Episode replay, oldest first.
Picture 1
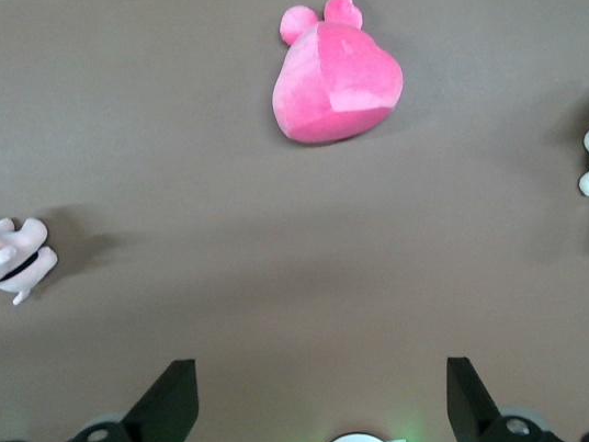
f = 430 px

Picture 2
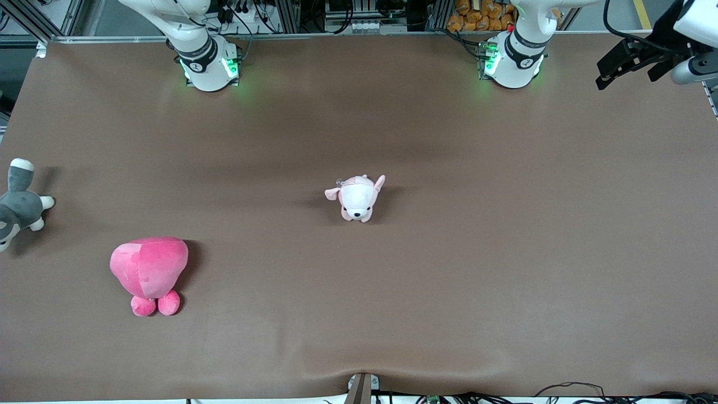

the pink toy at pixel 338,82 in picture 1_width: 0.163 meters.
